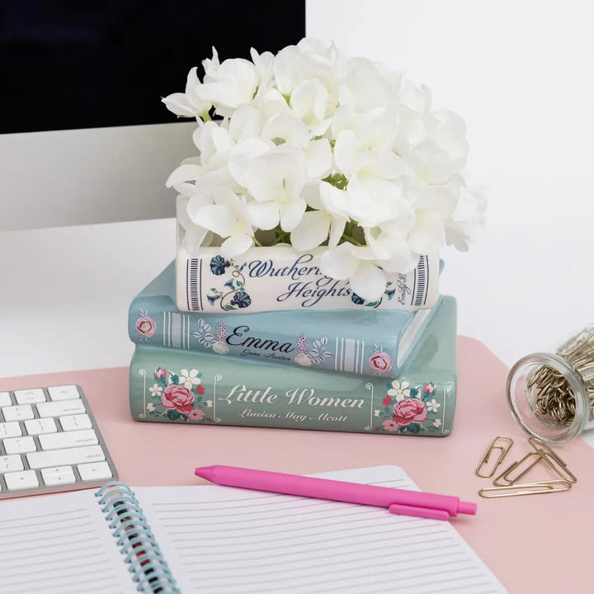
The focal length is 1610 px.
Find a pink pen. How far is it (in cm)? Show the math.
Location: (339, 491)
Opposite edges: (195, 471), (475, 511)
Size in pixels = √((475 − 195)² + (511 − 471)²) = 283 px
Actual size ≈ 14.0 cm
Distance = focal length × actual size / size in pixels = 1610 × 14.0 / 283 = 79.6 cm
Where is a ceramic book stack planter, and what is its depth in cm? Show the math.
Location: (292, 365)
Opposite edges: (134, 355), (455, 374)
Size in pixels = √((455 − 134)² + (374 − 355)²) = 322 px
Actual size ≈ 17.7 cm
Distance = focal length × actual size / size in pixels = 1610 × 17.7 / 322 = 88.5 cm
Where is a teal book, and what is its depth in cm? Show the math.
Location: (300, 390)
Opposite edges: (129, 393), (454, 388)
Size in pixels = √((454 − 129)² + (393 − 388)²) = 325 px
Actual size ≈ 17.8 cm
Distance = focal length × actual size / size in pixels = 1610 × 17.8 / 325 = 88.2 cm
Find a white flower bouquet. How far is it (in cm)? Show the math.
Location: (323, 162)
Opposite edges: (165, 103), (482, 207)
Size in pixels = √((482 − 165)² + (207 − 103)²) = 334 px
Actual size ≈ 18.1 cm
Distance = focal length × actual size / size in pixels = 1610 × 18.1 / 334 = 87.2 cm
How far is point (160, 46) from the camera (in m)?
1.01
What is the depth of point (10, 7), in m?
0.98
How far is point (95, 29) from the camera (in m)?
1.00
